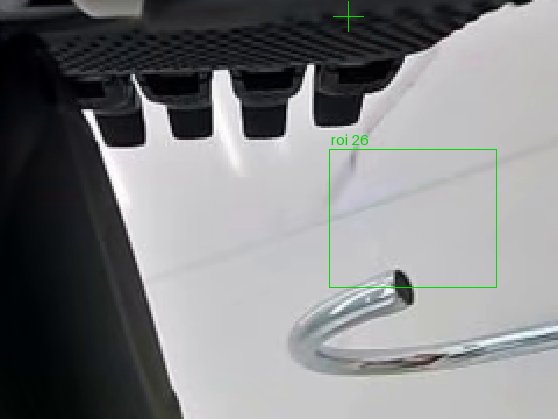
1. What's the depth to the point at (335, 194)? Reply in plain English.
About 56.5 cm from the camera.
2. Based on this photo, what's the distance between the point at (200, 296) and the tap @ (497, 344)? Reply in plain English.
That's roughly 29.6 cm.
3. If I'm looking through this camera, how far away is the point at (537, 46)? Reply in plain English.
It's roughly 49.1 cm from the lens.
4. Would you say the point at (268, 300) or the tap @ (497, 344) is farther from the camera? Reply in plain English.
The farther one is the point at (268, 300).
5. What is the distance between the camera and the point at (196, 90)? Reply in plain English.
Roughly 12.1 cm.
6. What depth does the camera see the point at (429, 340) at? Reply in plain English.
Around 56.7 cm.
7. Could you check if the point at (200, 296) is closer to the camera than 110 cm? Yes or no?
yes
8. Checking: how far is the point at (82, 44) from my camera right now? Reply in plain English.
The camera is 6.9 cm from the point at (82, 44).
